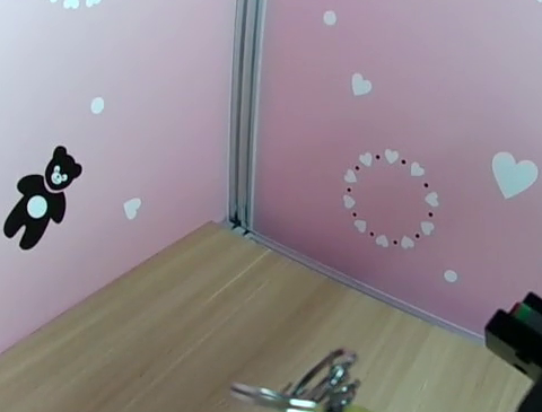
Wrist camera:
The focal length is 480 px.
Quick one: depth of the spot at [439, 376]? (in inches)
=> Maybe 23.3 inches.
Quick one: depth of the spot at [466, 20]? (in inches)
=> Maybe 22.6 inches.
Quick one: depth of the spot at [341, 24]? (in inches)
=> Maybe 27.5 inches.
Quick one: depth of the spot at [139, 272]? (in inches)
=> Maybe 30.1 inches.
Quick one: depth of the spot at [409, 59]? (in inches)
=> Maybe 25.6 inches.
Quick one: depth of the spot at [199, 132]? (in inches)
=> Maybe 32.1 inches.
